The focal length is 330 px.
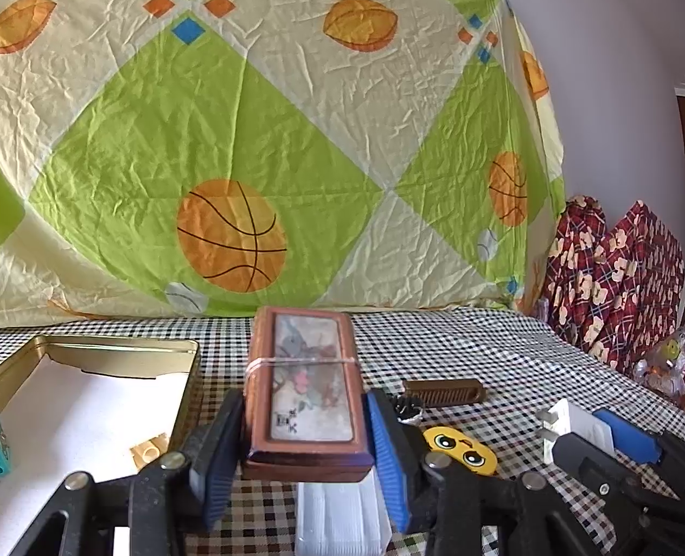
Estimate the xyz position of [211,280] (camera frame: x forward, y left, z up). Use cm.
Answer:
(43.1, 18.0, -0.1)

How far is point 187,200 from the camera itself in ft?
1.284

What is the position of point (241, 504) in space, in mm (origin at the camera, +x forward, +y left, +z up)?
(166, 61, -142)

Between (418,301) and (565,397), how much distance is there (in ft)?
1.017

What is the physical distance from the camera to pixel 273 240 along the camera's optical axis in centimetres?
45.2

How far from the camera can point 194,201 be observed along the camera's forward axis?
0.395 meters

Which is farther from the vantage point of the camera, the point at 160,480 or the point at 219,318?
the point at 219,318

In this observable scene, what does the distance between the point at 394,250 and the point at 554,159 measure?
0.510m

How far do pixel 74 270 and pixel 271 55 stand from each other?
16.37 inches

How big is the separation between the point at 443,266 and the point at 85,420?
0.575 m

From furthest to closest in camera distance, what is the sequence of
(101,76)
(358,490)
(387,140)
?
(387,140) > (101,76) > (358,490)

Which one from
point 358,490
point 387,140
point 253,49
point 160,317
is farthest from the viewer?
point 387,140

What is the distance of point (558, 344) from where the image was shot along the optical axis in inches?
20.11

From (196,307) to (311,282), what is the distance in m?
0.176

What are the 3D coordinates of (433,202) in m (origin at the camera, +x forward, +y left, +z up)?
(0.549, -0.157, 0.131)

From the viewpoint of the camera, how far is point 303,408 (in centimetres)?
10.1

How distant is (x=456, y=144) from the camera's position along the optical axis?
0.547 meters

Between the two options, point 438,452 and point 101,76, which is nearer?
point 438,452

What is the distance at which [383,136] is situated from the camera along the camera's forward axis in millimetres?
486

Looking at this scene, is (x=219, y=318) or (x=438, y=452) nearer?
(x=438, y=452)

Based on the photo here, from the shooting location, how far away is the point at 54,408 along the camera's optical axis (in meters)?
0.193

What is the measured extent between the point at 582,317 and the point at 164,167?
938 mm

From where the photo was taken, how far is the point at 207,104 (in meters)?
0.370
